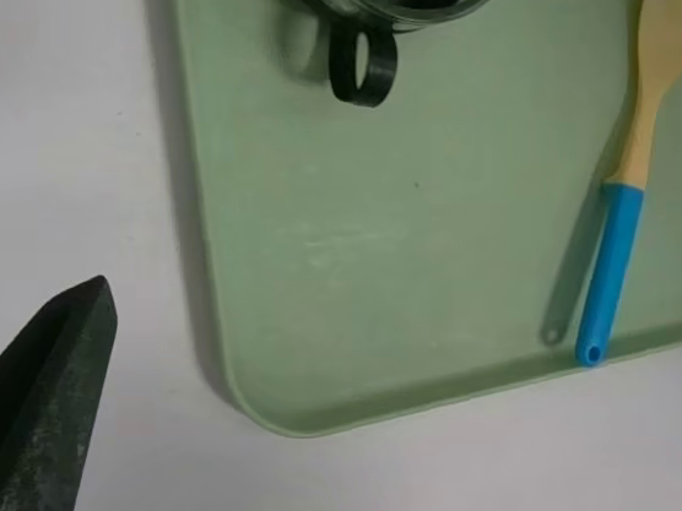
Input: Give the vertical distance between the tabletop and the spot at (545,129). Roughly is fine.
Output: 0 cm.
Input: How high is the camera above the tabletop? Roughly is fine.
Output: 28 cm.
